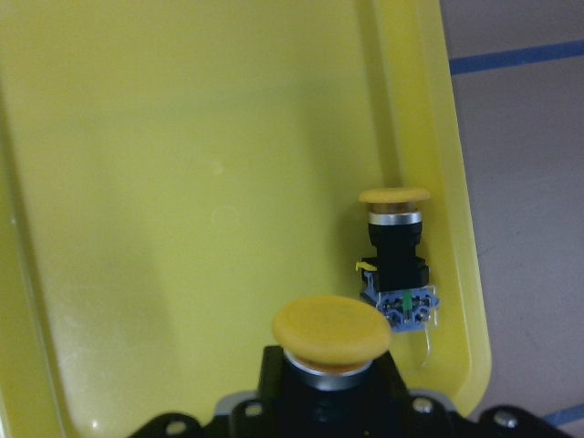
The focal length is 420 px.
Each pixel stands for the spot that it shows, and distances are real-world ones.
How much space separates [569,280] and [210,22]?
10.97 inches

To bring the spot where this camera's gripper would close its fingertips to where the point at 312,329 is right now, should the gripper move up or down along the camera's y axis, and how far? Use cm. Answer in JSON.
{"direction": "up", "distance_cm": 2.0}

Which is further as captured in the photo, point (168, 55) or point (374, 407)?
point (168, 55)

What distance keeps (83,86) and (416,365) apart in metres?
0.252

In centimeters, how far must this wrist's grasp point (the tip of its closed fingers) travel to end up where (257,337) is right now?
9.6

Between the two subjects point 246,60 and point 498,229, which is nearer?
point 246,60

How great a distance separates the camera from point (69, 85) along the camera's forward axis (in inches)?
8.99

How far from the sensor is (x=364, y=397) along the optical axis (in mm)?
135

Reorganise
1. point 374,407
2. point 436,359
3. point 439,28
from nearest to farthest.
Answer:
point 374,407 → point 439,28 → point 436,359

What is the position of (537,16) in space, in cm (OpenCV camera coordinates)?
(15.5, -12.9, 26.9)

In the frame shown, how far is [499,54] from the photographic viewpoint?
0.266 meters

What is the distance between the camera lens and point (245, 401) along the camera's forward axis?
11.5 centimetres

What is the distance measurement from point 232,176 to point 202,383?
4.76 inches

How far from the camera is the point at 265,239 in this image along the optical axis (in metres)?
0.248

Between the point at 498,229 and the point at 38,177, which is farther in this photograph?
the point at 498,229

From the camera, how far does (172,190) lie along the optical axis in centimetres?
23.9

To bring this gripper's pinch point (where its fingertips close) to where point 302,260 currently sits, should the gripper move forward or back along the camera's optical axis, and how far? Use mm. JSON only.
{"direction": "forward", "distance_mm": 92}

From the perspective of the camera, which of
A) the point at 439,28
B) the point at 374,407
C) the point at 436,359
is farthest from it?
the point at 436,359

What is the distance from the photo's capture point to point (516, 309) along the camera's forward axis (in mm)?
276

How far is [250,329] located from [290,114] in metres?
0.128

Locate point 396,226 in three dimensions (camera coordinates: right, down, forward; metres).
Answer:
(0.055, 0.004, 0.228)

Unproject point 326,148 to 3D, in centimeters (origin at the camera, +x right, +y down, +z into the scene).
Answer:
(1.9, -4.2, 25.1)

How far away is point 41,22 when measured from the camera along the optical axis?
225 millimetres

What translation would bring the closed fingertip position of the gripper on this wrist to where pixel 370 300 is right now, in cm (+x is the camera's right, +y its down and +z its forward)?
(3.1, -1.1, 8.1)

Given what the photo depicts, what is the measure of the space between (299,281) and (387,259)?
5.4cm

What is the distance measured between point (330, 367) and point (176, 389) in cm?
14.1

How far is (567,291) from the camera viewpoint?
281 millimetres
